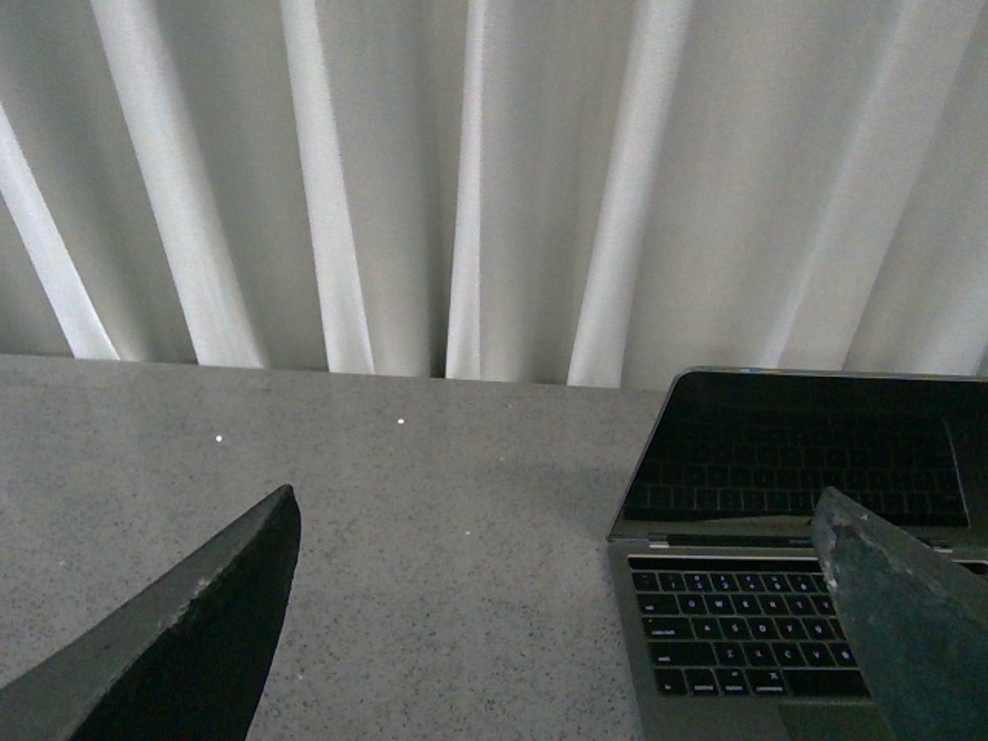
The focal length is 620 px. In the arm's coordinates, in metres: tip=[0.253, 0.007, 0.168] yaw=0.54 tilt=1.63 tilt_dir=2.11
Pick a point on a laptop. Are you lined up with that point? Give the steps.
Laptop: pixel (757, 619)
Going straight down, the gripper lands: below the image
Gap right in the image ≈ 0.173 m
Gap up in the image ≈ 0.209 m
Image right, in the arm's axes = (cos(yaw), sin(yaw)) = (cos(0.54), sin(0.54)) = (0.858, 0.514)
Image up, in the arm's axes = (-sin(yaw), cos(yaw)) = (-0.514, 0.858)
Move = gap right × image right + gap up × image up = 0.173 × (0.858, 0.514) + 0.209 × (-0.514, 0.858) = (0.041, 0.268) m
Target = tip + move = (0.253, 0.007) + (0.041, 0.268) = (0.294, 0.275) m
Distance to move = √(0.041² + 0.268²) = 0.271 m
Lined up (within 0.02 m)? 0.271 ≥ 0.02, so no
